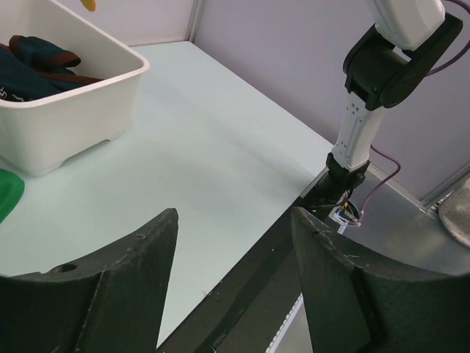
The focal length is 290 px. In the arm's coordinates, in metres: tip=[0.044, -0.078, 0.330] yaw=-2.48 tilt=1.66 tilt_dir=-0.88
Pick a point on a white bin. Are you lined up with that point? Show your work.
White bin: at (46, 130)
Where the gripper would land if lowered straight down: below the image
Offset right in the image ≈ -0.223 m
Offset up in the image ≈ 0.259 m
Image right, in the arm's axes = (cos(yaw), sin(yaw)) = (cos(-2.48), sin(-2.48)) = (-0.789, -0.614)
Image up, in the arm's axes = (-sin(yaw), cos(yaw)) = (0.614, -0.789)
Move = offset right × image right + offset up × image up = -0.223 × (-0.789, -0.614) + 0.259 × (0.614, -0.789) = (0.335, -0.067) m
New position = tip + move = (0.044, -0.078) + (0.335, -0.067) = (0.379, -0.145) m
Distance to move = √(0.335² + (-0.067)²) = 0.342 m
Lined up (within 0.02 m)? 0.342 ≥ 0.02, so no
